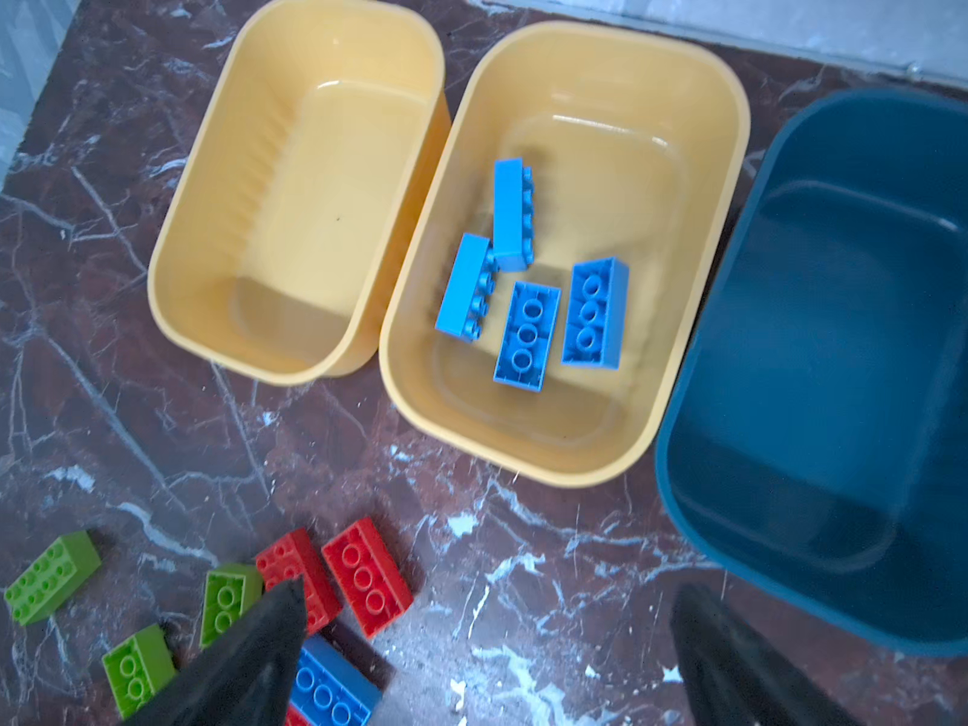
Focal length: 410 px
[request] Would turning the camera left reduce the error in centring the green lego at pixel (52, 578)?
[1] no
[2] yes
[reply] [2] yes
[request] Which way, right or left in the camera view, would the green lego at pixel (52, 578) need to slide to close the horizontal gap with the blue brick at pixel (463, 311)?
[1] right
[2] left
[reply] [1] right
[request] With the gripper at the image centre, which of its sides is less likely to bump the blue tub at pixel (867, 460), left or right?
[1] left
[2] right
[reply] [1] left
